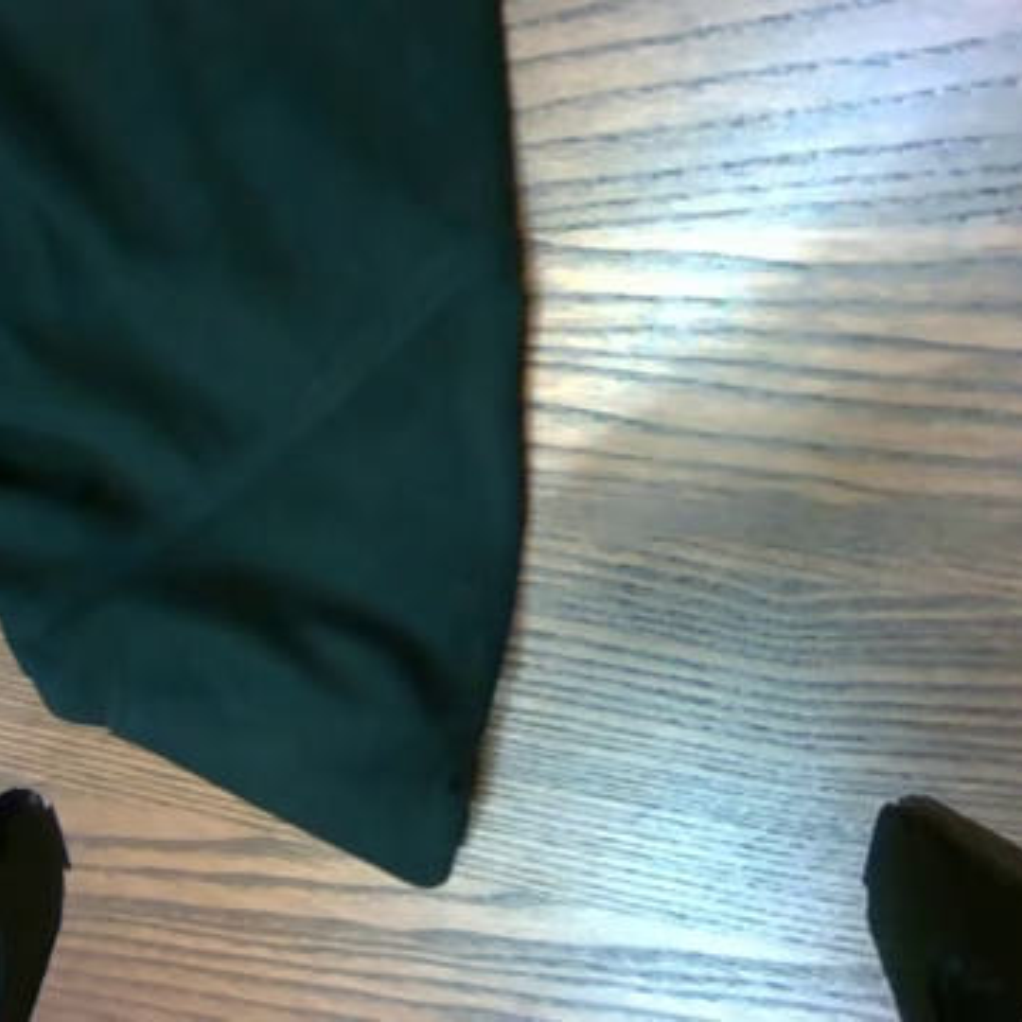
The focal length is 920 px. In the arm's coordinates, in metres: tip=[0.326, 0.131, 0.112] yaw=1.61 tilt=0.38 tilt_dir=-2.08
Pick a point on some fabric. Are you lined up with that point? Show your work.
Fabric: pixel (46, 268)
Spot straight below the gripper: (642, 545)
Offset right in the picture ~ -0.150 m
Offset up in the picture ~ 0.061 m
Picture right, in the arm's axes = (cos(yaw), sin(yaw)) = (cos(1.61), sin(1.61)) = (-0.039, 0.999)
Picture up, in the arm's axes = (-sin(yaw), cos(yaw)) = (-0.999, -0.039)
Move = offset right * picture right + offset up * picture up = -0.150 * (-0.039, 0.999) + 0.061 * (-0.999, -0.039) = (-0.055, -0.152) m
Goal = tip + move = (0.326, 0.131) + (-0.055, -0.152) = (0.271, -0.021) m
Length of the move = sqrt((-0.055)**2 + (-0.152)**2) = 0.162 m
Lined up (within 0.02 m)? 0.162 >= 0.02, so no
